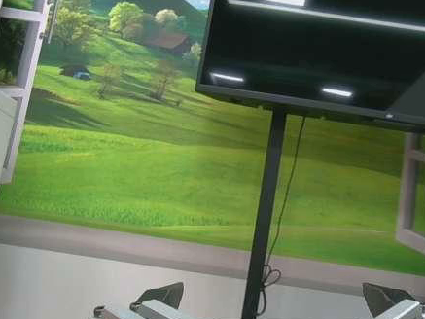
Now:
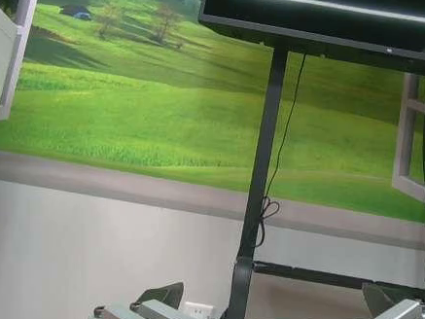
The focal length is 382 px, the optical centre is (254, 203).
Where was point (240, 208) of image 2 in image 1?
[243, 267]
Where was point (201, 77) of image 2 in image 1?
[201, 134]
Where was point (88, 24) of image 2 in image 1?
[88, 84]
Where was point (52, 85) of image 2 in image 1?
[53, 146]
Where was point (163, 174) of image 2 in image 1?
[165, 234]
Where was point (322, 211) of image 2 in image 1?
[325, 267]
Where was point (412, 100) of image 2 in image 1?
[415, 151]
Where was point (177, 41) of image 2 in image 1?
[176, 98]
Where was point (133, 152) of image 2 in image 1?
[135, 212]
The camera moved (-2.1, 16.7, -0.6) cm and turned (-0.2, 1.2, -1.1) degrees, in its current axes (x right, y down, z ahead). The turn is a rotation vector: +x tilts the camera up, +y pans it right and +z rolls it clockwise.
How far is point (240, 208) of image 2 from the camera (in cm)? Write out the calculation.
Same point in image 1: (243, 267)
Lens distortion: small
With the camera's turn undone = (243, 267) rotated by (0.2, -1.2, 1.1) degrees = (234, 265)
Shift in y = 265 − 208 = 57 px
Pixels from centre = 265 − 203 = 62 px
Depth = (focal length × move down − pixels from centre × move ahead) / shift = (382 × 16.7 − 62 × (-0.6)) / 57 = (6379.4 − (-37.2)) / 57 = 6416.6 / 57 = 112.6 cm
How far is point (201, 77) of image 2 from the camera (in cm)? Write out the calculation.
Same point in image 1: (201, 134)
Lens distortion: small
With the camera's turn undone = (201, 134) rotated by (0.2, -1.2, 1.1) degrees = (194, 131)
Shift in y = 131 − 77 = 54 px
Pixels from centre = 131 − 203 = -72 px
Depth = (focal length × move down − pixels from centre × move ahead) / shift = (382 × 16.7 − (-72) × (-0.6)) / 54 = (6379.4 − 43.2) / 54 = 6336.2 / 54 = 117.3 cm
